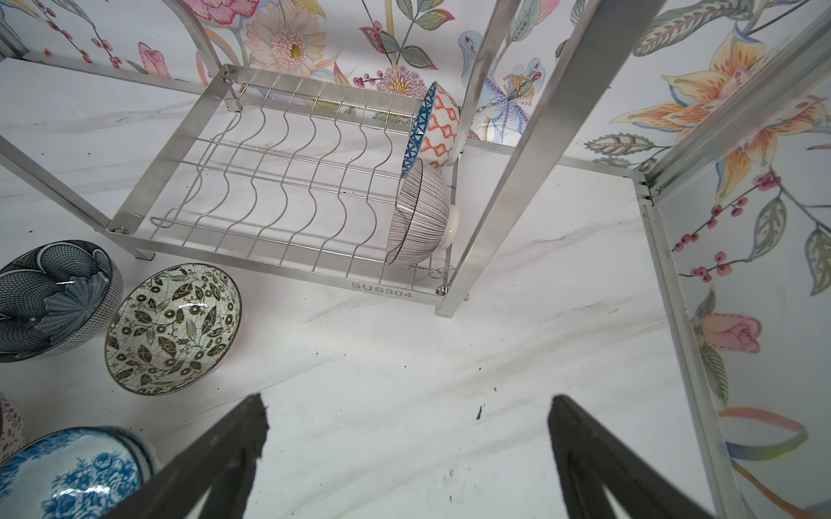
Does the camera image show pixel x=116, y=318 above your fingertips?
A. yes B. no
A
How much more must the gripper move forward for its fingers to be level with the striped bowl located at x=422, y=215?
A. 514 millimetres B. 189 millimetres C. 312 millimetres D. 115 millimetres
B
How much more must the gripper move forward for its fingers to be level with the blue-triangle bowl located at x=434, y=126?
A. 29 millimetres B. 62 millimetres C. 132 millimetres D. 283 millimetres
D
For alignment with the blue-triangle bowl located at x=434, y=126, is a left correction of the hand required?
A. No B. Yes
A
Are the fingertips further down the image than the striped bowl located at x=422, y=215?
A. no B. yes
B
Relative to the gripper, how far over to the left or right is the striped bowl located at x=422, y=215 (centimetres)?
right by 2.0 centimetres
